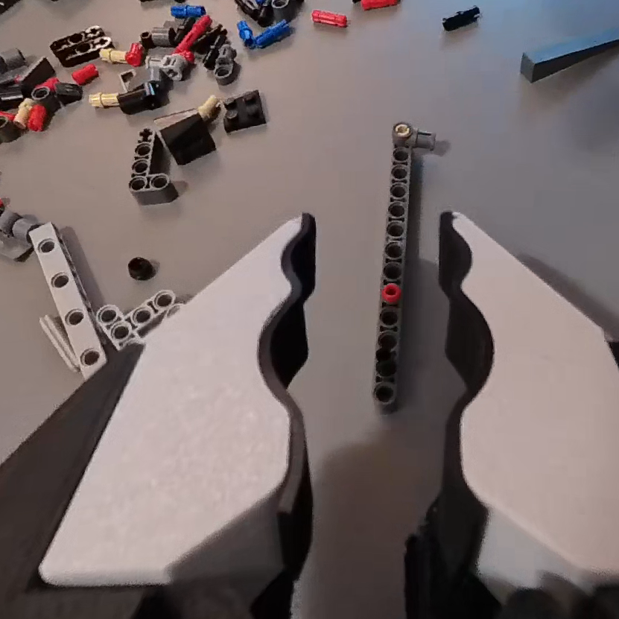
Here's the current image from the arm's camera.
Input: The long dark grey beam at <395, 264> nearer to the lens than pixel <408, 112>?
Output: yep
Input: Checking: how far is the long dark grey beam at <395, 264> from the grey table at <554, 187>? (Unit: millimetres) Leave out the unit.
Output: 67
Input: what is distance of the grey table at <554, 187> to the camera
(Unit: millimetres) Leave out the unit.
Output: 201
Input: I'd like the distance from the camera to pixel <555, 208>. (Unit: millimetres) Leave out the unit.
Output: 197
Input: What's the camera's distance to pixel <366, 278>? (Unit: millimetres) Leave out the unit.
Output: 198
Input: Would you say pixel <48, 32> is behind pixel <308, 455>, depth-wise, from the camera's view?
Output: yep
